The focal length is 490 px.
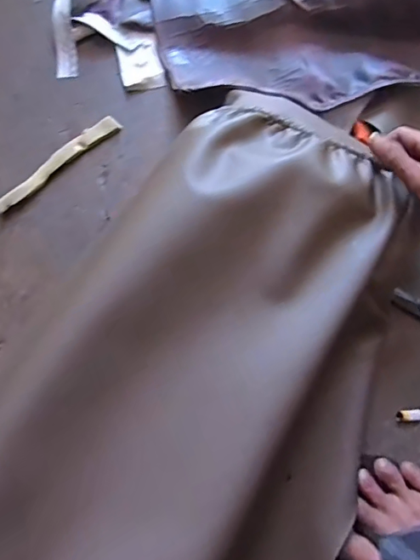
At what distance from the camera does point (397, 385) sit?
22.66 inches

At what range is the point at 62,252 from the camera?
0.605 m

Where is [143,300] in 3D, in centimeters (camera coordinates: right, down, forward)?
(-6.6, 1.5, 51.2)

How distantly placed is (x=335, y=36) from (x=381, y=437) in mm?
485

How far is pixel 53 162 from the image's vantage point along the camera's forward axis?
2.017 feet

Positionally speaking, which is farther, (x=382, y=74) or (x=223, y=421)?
(x=382, y=74)

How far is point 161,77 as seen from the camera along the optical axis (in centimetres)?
63.2

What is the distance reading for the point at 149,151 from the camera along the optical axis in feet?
2.038

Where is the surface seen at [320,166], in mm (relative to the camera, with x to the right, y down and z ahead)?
(111, -116, 482)

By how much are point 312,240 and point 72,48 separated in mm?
427

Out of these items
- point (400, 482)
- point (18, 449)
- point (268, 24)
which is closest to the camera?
point (18, 449)

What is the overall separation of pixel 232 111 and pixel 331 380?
1.004 feet

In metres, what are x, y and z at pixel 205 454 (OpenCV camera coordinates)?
(-0.004, 0.155, 0.510)

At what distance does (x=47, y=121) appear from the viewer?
629mm

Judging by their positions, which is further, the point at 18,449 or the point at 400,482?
the point at 400,482

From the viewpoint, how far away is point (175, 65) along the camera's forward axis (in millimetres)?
625

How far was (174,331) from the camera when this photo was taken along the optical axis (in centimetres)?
51.7

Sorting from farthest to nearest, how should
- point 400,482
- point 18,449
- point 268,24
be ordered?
point 268,24 > point 400,482 > point 18,449

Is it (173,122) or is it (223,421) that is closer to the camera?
(223,421)

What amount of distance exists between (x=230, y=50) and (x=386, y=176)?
0.281 metres

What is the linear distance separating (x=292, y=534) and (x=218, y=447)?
12.3cm

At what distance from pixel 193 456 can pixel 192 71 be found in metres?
0.445

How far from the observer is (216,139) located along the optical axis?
508 millimetres
